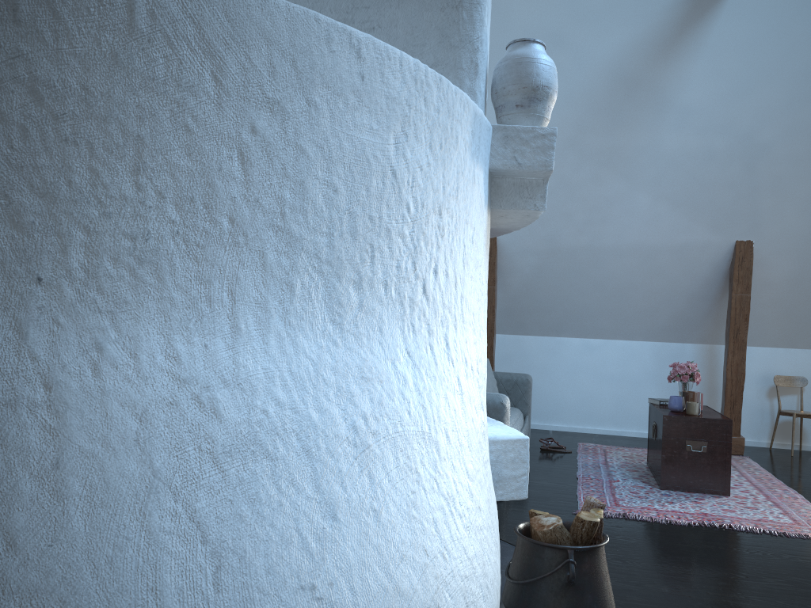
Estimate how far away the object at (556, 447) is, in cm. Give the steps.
Endpoints: (540, 449), (571, 451)
True span ≈ 26.6 cm
Span in the image = √((571 − 540)² + (451 − 449)²) = 31 px
Focal length ≈ 700 px
Distance from the camera = focal length × true span / span in the image = 700 × 26.6 / 31 = 600.6 cm
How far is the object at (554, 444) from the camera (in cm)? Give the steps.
Endpoints: (542, 444), (565, 446)
True span ≈ 20.3 cm
Span in the image = √((565 − 542)² + (446 − 444)²) = 23 px
Distance from the camera = focal length × true span / span in the image = 700 × 20.3 / 23 = 617.8 cm
